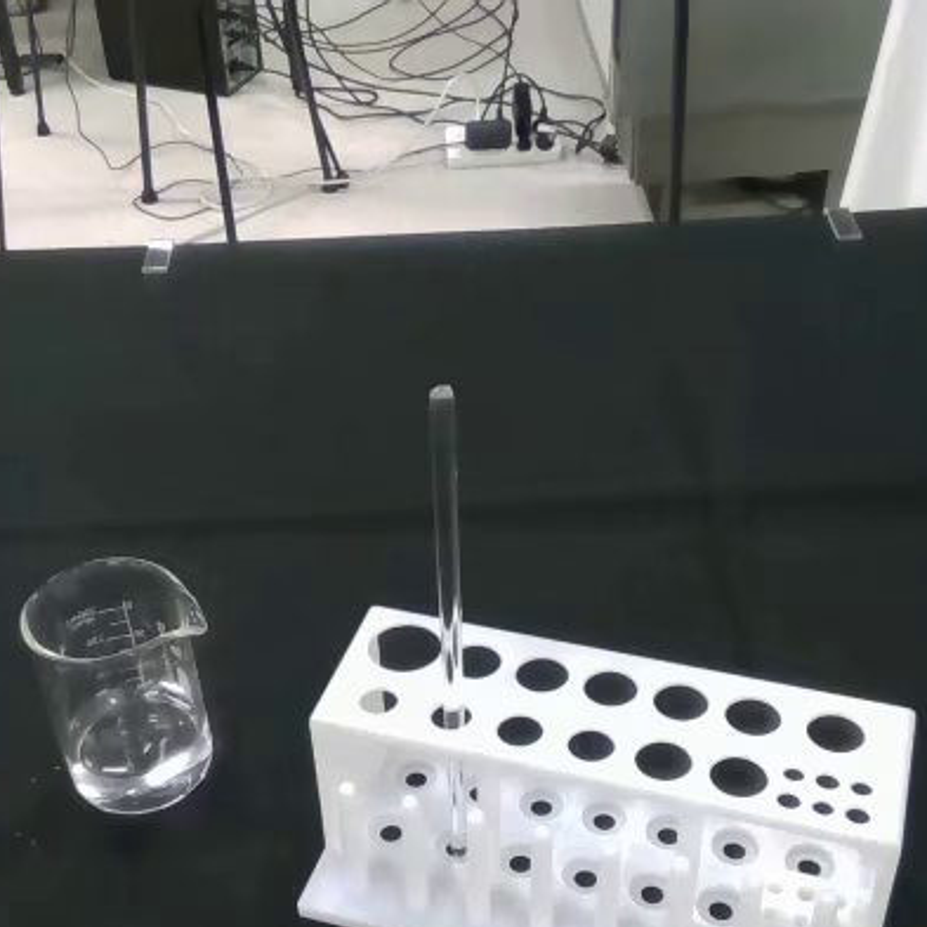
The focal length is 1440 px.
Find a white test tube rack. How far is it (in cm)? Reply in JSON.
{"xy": [685, 831], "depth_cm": 54.1}
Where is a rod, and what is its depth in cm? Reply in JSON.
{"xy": [444, 406], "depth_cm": 45.4}
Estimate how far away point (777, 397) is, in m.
0.888
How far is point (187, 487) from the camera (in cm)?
83.5
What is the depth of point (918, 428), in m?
0.860
